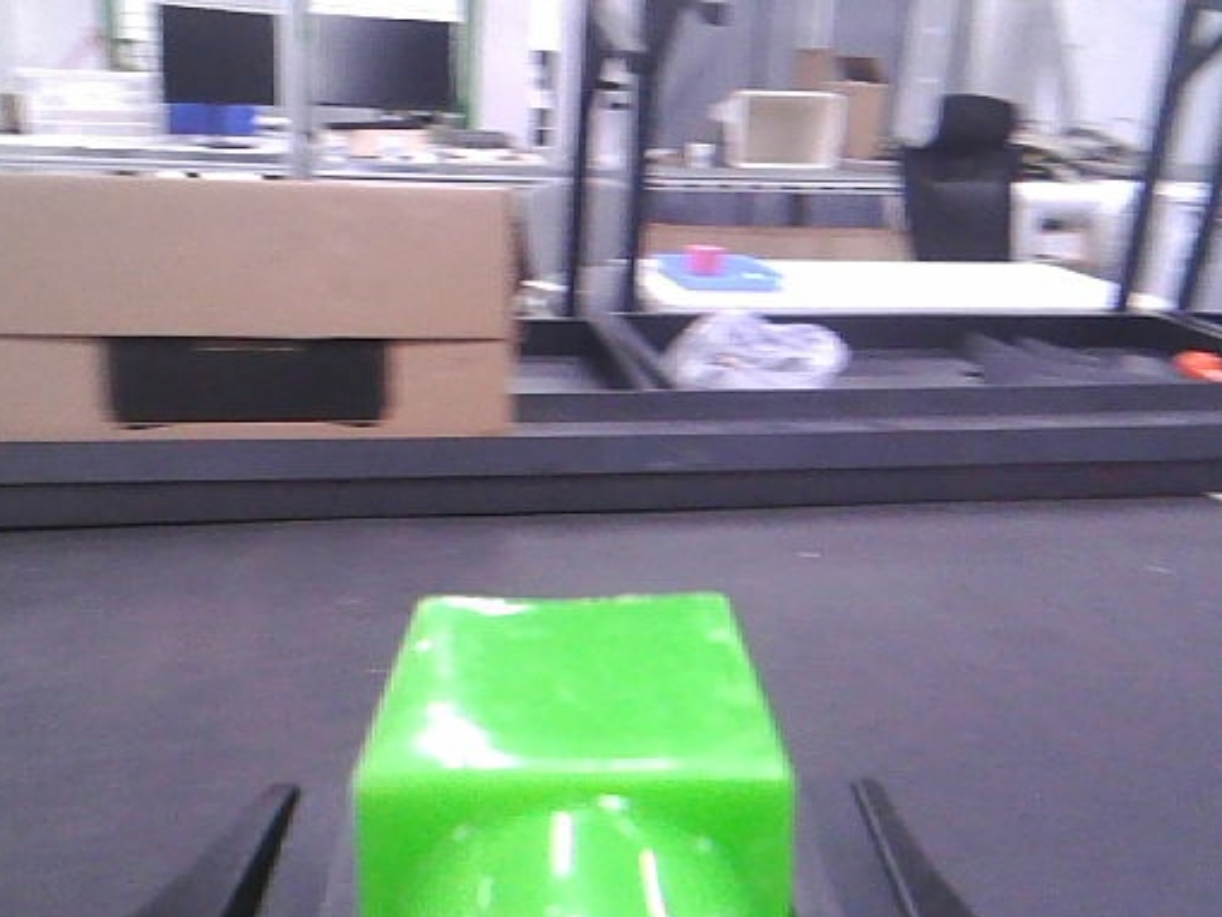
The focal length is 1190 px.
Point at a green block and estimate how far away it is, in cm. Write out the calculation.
Position in the image: (572, 718)
Opposite edges: (358, 872), (791, 872)
Size in pixels = 791 - 358 = 433 px
True size ≈ 3.4 cm
Distance from the camera = focal length * true size / size in pixels = 1190 * 3.4 / 433 = 9.3 cm
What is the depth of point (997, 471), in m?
1.12
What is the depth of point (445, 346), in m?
1.01
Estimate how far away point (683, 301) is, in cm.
227.5
